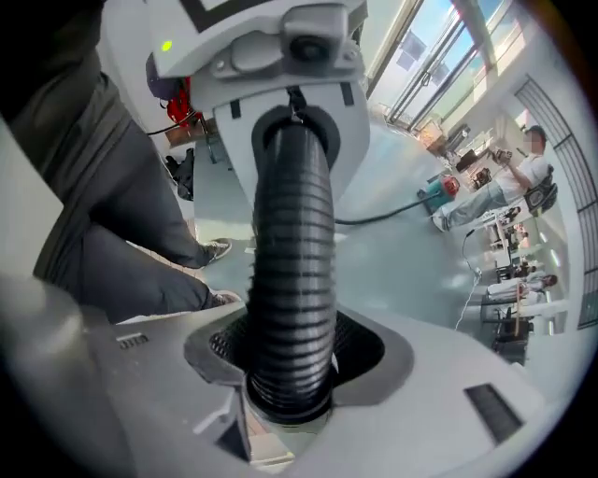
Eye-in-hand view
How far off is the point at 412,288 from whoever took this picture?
Depth: 100.2 centimeters.
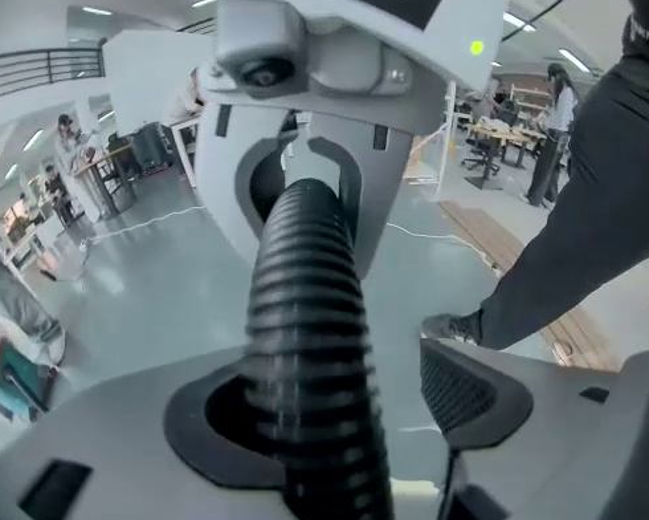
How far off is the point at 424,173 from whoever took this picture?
Depth: 192.1 centimeters.
